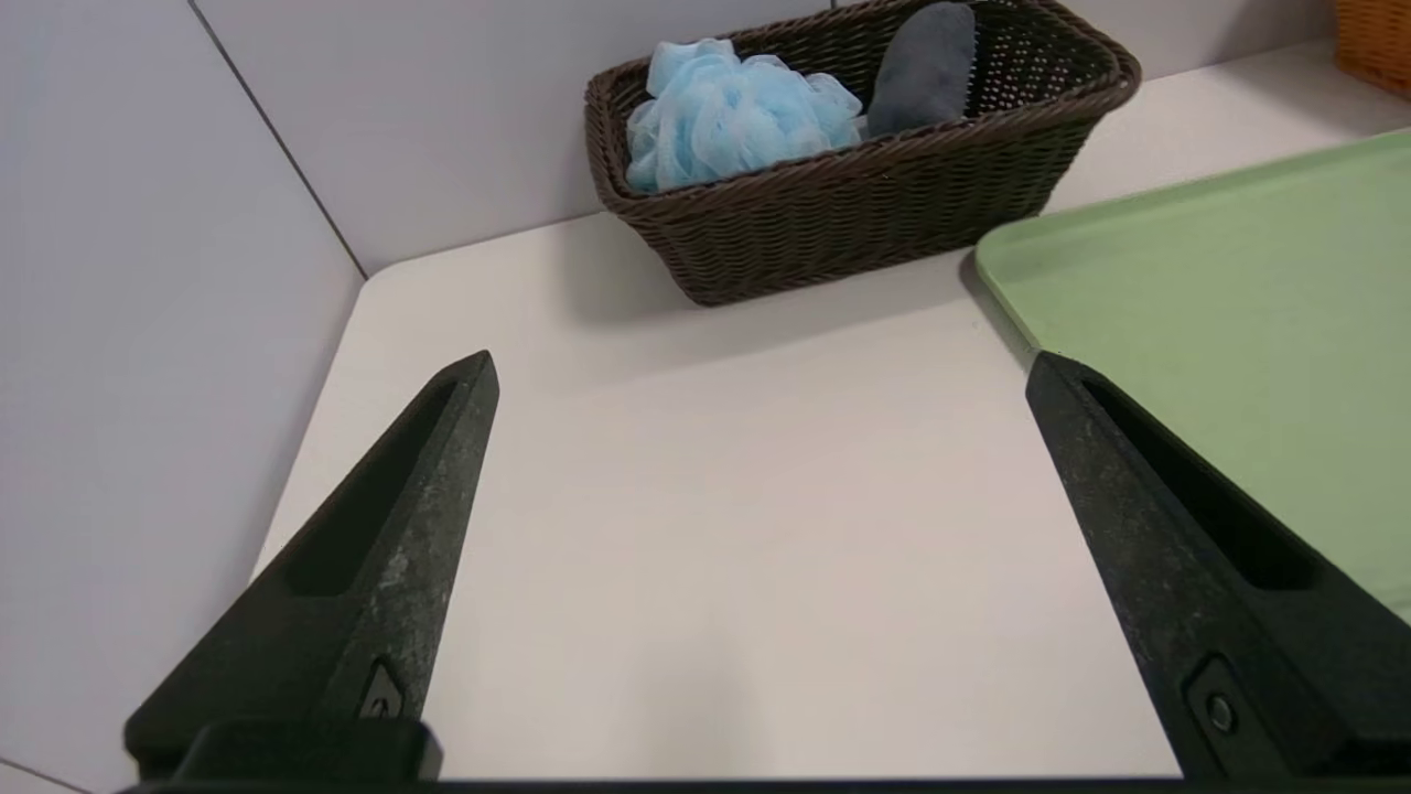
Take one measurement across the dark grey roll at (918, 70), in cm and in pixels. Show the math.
Actual size ≈ 5.6 cm
Edges: (881, 62), (969, 81)
Apparent size = √((969 - 881)² + (81 - 62)²) = 90 px
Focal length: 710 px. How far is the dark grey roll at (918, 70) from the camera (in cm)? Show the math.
Distance from the camera = focal length × actual size / apparent size = 710 × 5.6 / 90 = 44.2 cm
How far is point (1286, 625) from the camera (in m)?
0.07
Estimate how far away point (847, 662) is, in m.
0.28
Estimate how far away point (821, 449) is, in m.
0.35
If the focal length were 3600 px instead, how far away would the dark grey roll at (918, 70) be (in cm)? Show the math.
Distance from the camera = focal length × actual size / apparent size = 3600 × 5.6 / 90 = 224.0 cm
